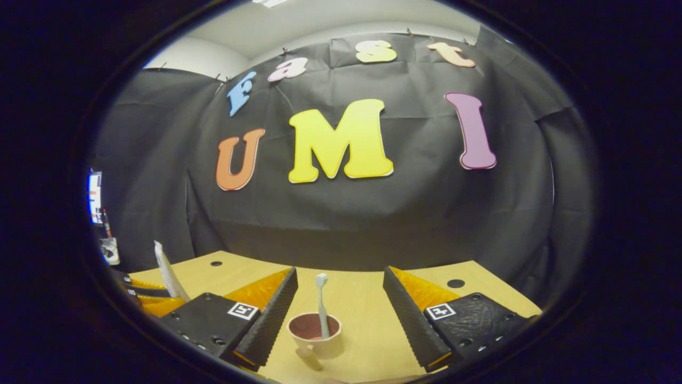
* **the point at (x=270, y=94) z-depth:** 25 in.
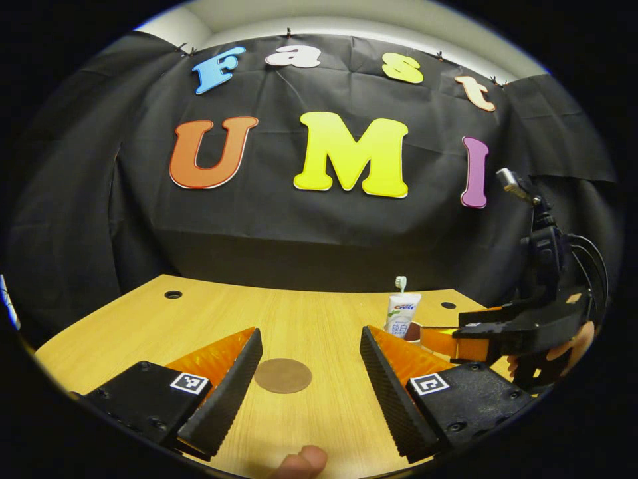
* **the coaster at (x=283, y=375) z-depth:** 10 in.
